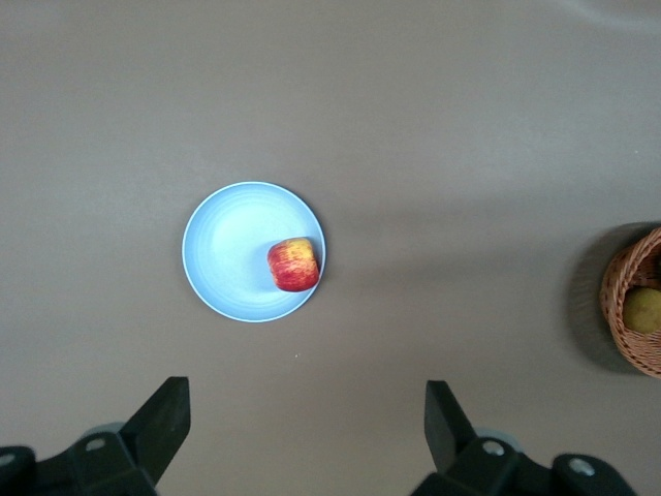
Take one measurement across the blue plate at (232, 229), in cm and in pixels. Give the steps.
Real size: about 19.8 cm
Opposite edges: (204, 301), (303, 202)
Apparent size = sqrt((303 - 204)^2 + (301 - 202)^2) = 140 px
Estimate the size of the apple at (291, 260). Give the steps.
Real size: about 6.9 cm
Opposite edges: (286, 240), (300, 291)
Apparent size = sqrt((300 - 286)^2 + (291 - 240)^2) = 53 px
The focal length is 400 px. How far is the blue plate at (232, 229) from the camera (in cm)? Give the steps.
Distance from the camera = focal length * real size / apparent size = 400 * 19.8 / 140 = 56.6 cm
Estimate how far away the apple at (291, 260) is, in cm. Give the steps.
Distance from the camera = focal length * real size / apparent size = 400 * 6.9 / 53 = 52.1 cm
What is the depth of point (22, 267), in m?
0.565
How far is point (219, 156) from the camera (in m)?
0.564
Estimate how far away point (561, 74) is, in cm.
58.1
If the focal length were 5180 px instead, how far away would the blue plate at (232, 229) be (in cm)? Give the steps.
Distance from the camera = focal length * real size / apparent size = 5180 * 19.8 / 140 = 732.6 cm
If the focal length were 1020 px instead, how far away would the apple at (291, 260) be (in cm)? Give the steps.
Distance from the camera = focal length * real size / apparent size = 1020 * 6.9 / 53 = 132.8 cm
